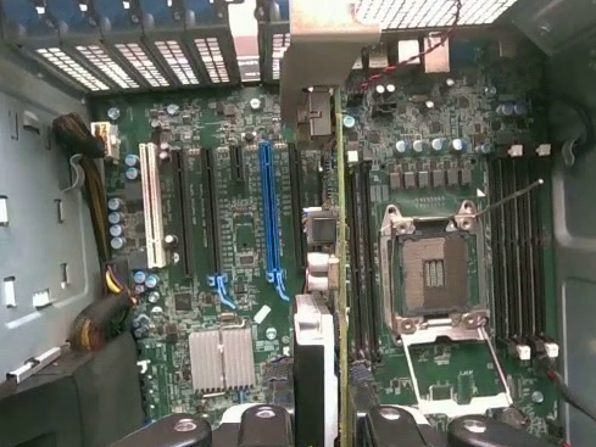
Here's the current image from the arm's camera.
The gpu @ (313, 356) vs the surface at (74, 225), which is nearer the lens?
the gpu @ (313, 356)
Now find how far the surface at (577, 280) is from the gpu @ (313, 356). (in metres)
approx. 0.279 m
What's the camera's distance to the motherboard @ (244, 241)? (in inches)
approx. 13.5 in
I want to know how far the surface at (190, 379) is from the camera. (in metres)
approx. 0.343 m
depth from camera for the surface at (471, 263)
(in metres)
approx. 0.352 m
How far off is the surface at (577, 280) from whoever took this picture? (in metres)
approx. 0.333 m
